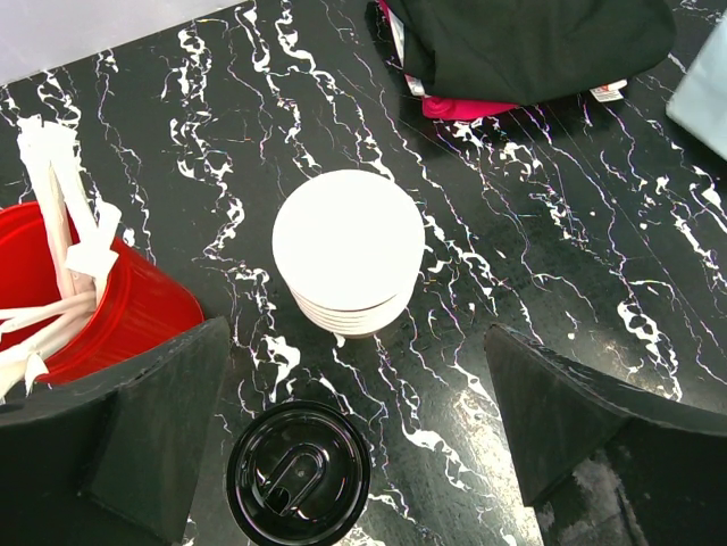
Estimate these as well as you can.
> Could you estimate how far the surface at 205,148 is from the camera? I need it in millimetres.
460 millimetres from the camera.
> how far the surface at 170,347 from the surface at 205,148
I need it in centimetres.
~39.6 centimetres
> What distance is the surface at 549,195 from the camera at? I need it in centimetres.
The surface at 549,195 sits about 43.7 centimetres away.
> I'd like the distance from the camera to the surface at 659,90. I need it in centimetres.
Close to 47.5 centimetres.
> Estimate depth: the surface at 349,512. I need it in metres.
About 0.274 metres.
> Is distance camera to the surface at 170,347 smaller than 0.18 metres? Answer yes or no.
yes
